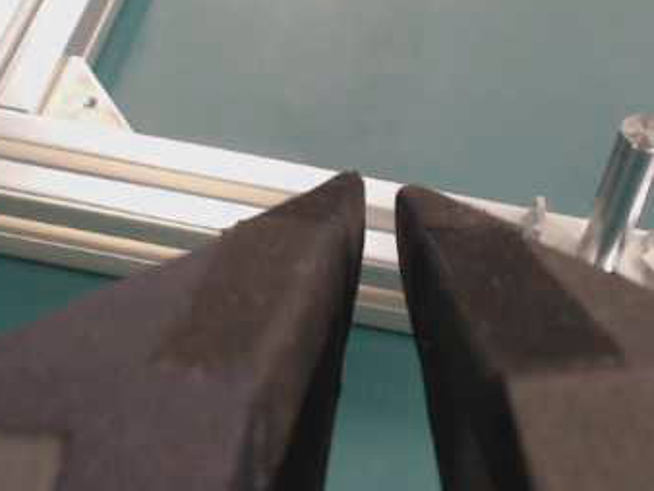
Q: Can you tell how far the surface at (169, 60) is from the camera? Answer in a sentence.
A: Relative to the camera, the surface at (169, 60) sits at a depth of 41.2 cm.
Q: Camera distance of the surface at (18, 435)? Answer in a sentence.
A: The z-distance from the camera to the surface at (18, 435) is 7.8 cm.
Q: Q: distance between the surface at (573, 66) and the surface at (16, 176)? Answer in a sentence.
A: The distance of the surface at (573, 66) from the surface at (16, 176) is about 19.5 cm.
